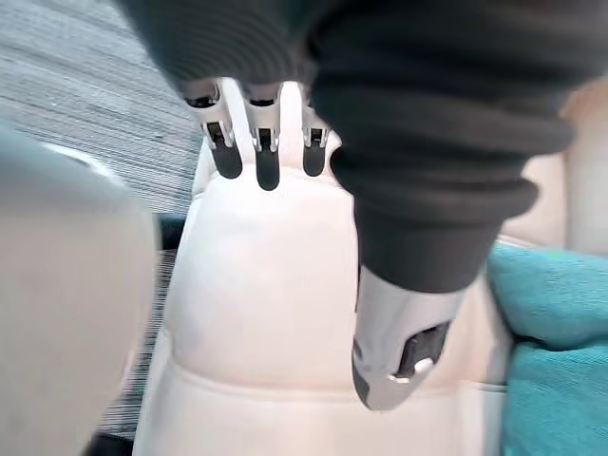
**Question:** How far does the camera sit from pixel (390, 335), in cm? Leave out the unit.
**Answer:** 6.7

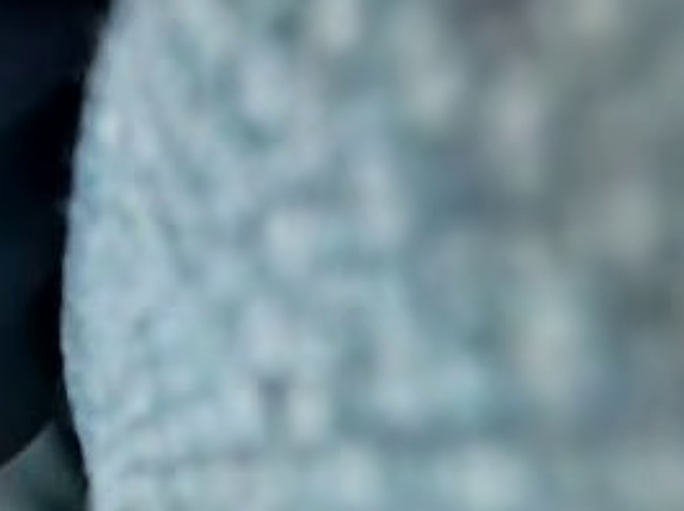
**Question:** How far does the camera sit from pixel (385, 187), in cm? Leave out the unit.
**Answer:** 4.7

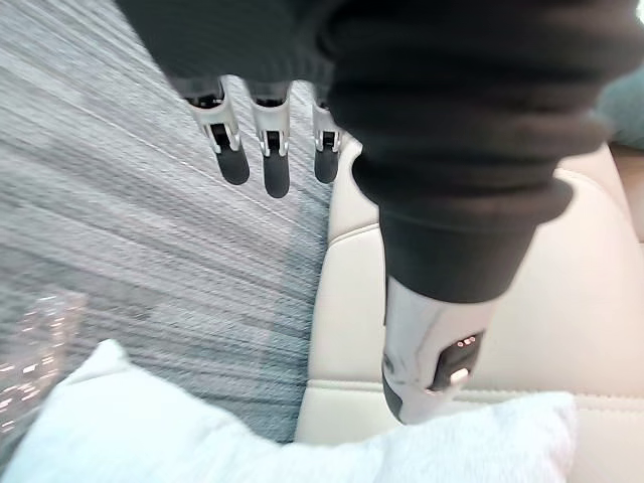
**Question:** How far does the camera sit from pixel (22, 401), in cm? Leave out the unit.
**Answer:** 19.5

